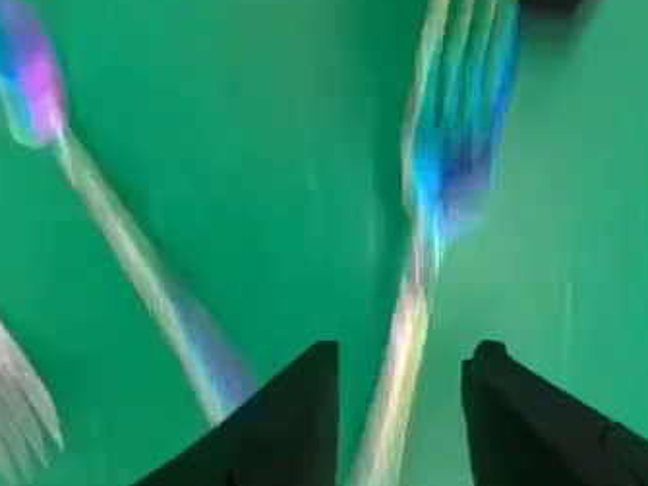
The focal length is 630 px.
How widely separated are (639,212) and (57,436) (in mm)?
200

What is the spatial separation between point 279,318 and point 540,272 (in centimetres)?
8.5

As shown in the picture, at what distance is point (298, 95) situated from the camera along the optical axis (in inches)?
7.94

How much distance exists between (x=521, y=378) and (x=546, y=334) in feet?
0.405

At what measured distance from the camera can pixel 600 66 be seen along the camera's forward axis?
0.202 meters

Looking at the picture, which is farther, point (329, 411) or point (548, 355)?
point (548, 355)

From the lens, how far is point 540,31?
20.3 cm

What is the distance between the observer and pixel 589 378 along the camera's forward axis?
0.658 ft

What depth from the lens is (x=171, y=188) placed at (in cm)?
20.1

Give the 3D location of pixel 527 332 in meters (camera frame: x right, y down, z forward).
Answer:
(0.066, 0.029, 0.201)

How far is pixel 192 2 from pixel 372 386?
0.438 ft

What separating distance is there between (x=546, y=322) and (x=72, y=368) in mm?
152

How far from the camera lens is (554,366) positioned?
0.201m

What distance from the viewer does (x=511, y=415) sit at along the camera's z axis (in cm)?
7.7

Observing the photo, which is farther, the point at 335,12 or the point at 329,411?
the point at 335,12

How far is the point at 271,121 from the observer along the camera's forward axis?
201mm

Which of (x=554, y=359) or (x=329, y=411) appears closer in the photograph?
(x=329, y=411)

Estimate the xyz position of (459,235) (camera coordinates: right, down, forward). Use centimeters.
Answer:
(4.3, -0.2, 20.1)

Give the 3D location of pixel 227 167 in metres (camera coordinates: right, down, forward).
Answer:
(-0.030, -0.024, 0.201)

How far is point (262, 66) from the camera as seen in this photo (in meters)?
0.202
